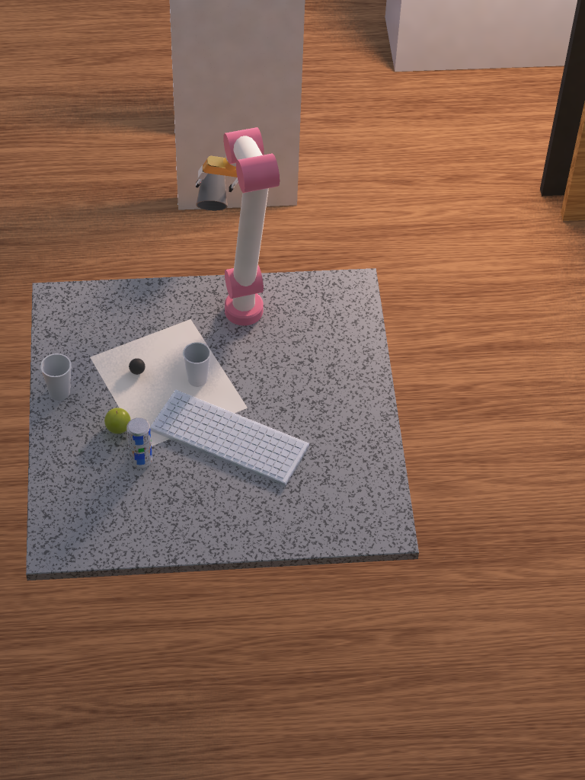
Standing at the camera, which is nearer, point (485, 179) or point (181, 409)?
point (181, 409)

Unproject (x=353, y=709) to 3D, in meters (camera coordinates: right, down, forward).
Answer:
(0.160, 0.847, 4.388)

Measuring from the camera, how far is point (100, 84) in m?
5.882

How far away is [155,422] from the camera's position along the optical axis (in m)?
3.931

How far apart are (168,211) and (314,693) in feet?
6.030

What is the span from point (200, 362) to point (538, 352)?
1.580 m

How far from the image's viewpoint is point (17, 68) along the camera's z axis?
5924 mm

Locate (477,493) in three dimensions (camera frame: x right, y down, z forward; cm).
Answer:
(53.9, 30.3, 482.8)

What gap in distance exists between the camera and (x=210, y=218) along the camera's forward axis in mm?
5488

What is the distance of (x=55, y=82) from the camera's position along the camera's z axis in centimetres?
588.4

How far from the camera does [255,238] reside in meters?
3.847

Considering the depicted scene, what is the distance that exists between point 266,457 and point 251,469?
47 mm

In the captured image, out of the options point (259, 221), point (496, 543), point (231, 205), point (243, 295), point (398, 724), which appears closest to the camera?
point (259, 221)

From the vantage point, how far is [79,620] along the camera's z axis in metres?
4.534

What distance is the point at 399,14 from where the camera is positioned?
18.941ft

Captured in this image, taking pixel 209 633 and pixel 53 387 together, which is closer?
pixel 53 387

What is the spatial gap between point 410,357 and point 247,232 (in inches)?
56.19
